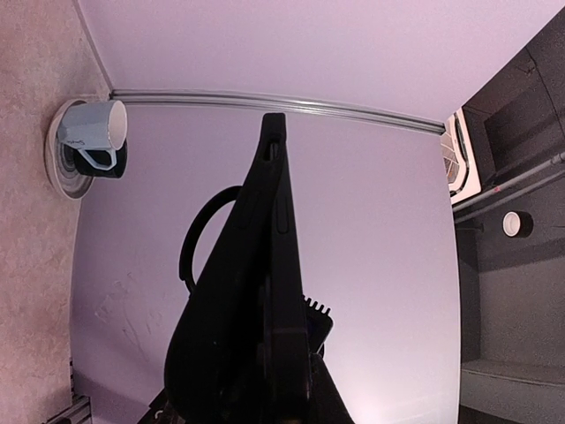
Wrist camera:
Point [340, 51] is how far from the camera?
Point [340, 51] sits about 23.7 inches away.
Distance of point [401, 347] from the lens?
I'd estimate 26.4 inches.
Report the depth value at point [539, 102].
Depth: 77.3 inches.
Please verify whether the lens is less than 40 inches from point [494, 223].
No
